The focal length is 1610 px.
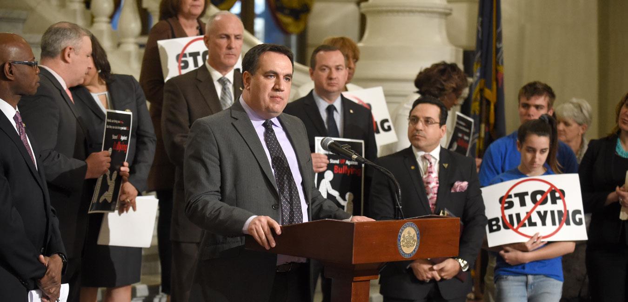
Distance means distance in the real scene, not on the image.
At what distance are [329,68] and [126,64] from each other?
13.7 ft

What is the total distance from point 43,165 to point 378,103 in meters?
3.56

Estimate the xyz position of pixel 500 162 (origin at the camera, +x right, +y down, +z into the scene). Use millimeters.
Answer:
(1155, 71, 9992)

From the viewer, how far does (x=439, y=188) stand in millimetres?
8359

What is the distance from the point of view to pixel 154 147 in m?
8.70

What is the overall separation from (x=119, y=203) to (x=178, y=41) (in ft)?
5.60

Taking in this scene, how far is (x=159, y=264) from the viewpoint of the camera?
37.7 ft

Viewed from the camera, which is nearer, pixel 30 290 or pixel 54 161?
pixel 30 290

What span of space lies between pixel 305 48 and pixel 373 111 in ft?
30.2

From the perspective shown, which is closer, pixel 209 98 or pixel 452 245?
pixel 452 245

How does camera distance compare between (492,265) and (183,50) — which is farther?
(492,265)

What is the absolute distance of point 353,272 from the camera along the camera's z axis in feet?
17.5

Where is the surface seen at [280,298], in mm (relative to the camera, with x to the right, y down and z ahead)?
(-124, 549, 5988)

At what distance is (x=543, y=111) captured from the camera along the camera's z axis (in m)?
10.3

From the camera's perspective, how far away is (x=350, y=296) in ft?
17.6

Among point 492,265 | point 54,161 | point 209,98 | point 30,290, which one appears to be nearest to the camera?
point 30,290

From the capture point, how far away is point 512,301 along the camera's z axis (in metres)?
8.66

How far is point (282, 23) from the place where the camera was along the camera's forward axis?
779 inches

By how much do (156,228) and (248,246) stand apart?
21.8 ft

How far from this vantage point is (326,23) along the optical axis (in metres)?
18.1

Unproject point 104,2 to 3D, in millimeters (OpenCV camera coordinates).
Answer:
(-1723, -1228, 13281)

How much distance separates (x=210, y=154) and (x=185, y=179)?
6.7 inches

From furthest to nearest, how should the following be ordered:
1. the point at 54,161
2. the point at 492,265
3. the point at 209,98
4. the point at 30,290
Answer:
1. the point at 492,265
2. the point at 209,98
3. the point at 54,161
4. the point at 30,290
